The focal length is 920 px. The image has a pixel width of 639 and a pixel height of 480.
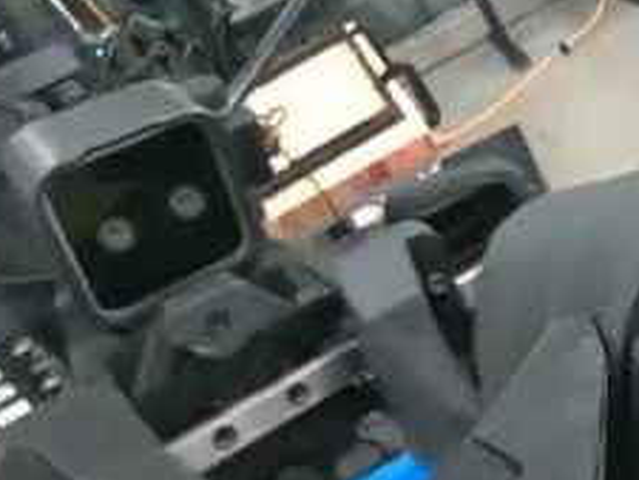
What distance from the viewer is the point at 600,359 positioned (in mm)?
90

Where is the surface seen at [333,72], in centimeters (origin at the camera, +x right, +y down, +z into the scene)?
(4.1, -40.8, 229.5)

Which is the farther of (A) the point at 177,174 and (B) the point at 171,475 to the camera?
(A) the point at 177,174

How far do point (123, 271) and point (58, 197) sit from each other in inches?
0.94

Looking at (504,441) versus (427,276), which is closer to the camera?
(504,441)

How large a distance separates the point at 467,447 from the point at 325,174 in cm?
168.9

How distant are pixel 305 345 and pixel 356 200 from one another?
4.859 ft

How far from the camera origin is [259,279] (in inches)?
10.37

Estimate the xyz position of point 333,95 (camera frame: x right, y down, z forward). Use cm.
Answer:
(3.8, -32.9, 213.8)

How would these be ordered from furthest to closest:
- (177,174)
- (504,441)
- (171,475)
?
(177,174) → (171,475) → (504,441)

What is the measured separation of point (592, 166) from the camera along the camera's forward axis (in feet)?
10.286

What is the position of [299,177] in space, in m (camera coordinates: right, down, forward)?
(-0.030, -0.118, 1.798)

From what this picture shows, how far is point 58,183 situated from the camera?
0.241 meters

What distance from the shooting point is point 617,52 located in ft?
12.670

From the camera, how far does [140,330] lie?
254 millimetres

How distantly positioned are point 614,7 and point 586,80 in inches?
32.73

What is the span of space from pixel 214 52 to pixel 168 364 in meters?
2.443

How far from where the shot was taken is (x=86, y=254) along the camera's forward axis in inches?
9.70

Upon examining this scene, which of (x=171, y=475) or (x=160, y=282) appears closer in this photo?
(x=171, y=475)

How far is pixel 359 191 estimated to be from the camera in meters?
1.726

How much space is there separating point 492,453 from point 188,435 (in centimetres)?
17.3

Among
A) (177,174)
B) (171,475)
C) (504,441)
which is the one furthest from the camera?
(177,174)

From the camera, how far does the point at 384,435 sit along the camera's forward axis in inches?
9.90
